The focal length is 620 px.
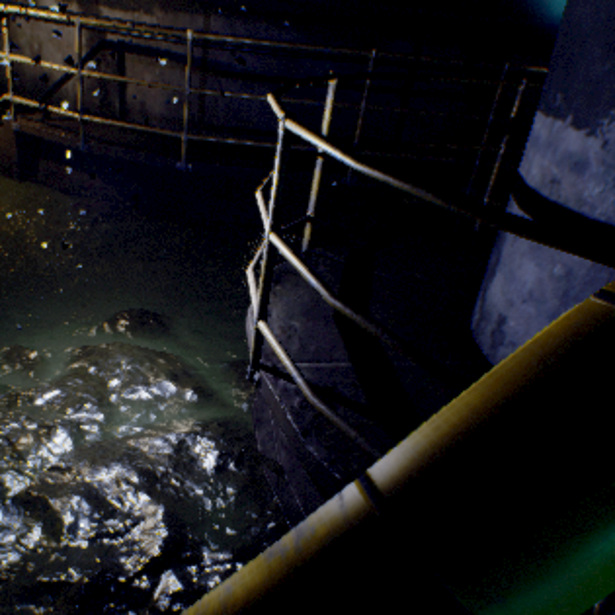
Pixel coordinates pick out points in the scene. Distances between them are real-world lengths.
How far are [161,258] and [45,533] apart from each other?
4.49 meters

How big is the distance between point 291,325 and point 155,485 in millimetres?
1258

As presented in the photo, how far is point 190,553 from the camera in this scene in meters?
2.94

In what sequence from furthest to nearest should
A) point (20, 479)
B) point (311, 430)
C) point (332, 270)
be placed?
point (332, 270) > point (20, 479) > point (311, 430)

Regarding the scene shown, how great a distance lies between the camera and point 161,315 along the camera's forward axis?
5.30 metres

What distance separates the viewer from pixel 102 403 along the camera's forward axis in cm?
401

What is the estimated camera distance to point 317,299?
4.23 metres

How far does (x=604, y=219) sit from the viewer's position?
3.09 metres

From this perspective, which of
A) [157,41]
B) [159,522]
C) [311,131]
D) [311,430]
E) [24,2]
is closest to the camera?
[311,131]

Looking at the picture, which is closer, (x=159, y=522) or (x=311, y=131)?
(x=311, y=131)

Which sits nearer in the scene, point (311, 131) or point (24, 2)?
point (311, 131)

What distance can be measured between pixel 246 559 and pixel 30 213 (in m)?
6.37

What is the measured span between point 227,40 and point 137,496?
503cm

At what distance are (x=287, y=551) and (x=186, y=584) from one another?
1813 mm

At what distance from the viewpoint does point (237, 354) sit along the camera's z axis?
513cm

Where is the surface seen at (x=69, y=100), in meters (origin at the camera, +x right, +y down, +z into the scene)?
(-3.54, -2.98, 9.24)

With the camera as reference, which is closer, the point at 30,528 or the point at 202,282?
the point at 30,528

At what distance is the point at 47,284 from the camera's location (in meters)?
6.07

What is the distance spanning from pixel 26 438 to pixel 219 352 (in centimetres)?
192

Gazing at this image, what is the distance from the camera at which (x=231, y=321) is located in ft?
18.8

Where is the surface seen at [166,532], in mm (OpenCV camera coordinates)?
(-721, 1145, 2981)

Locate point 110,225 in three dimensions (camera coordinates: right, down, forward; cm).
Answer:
(-234, -93, 724)

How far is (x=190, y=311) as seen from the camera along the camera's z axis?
229 inches
